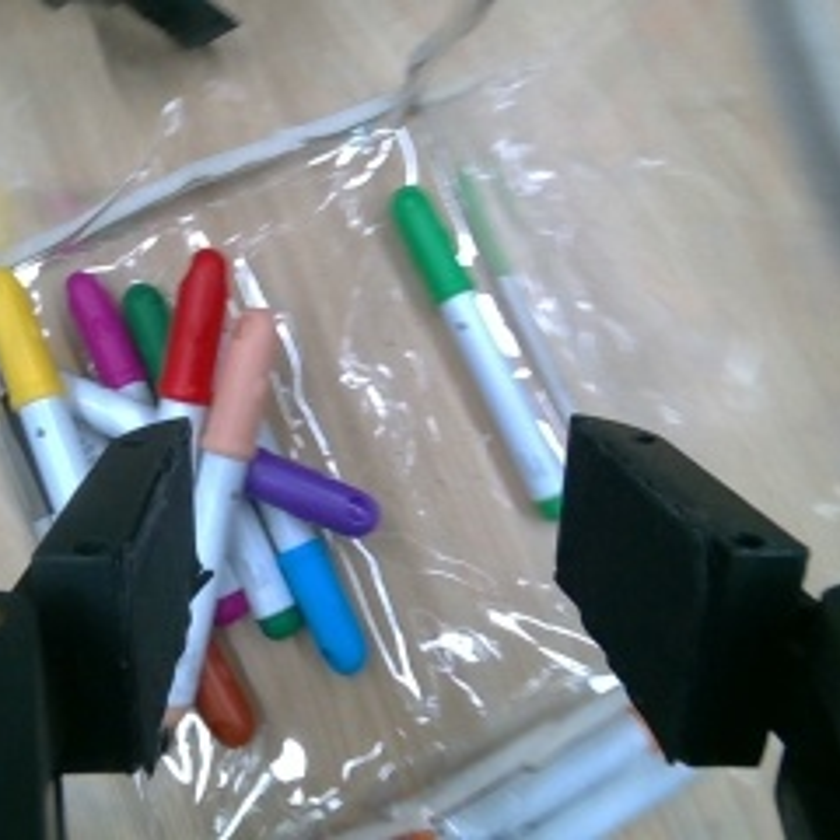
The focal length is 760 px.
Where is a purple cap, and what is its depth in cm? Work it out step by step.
Pixel: (316, 495)
Opposite edges: (249, 468), (377, 524)
Size in pixels = sqrt((377 - 249)**2 + (524 - 468)**2) = 140 px
True size ~ 4.6 cm
Distance = focal length * true size / size in pixels = 760 * 4.6 / 140 = 25.0 cm
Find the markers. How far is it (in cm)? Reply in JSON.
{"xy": [222, 435], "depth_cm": 23.3}
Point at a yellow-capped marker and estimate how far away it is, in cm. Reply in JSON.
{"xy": [15, 344], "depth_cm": 23.9}
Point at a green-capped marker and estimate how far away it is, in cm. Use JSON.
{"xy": [428, 246], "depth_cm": 28.0}
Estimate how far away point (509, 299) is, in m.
0.294
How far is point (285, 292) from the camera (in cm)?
28.9
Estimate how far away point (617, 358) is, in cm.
29.3
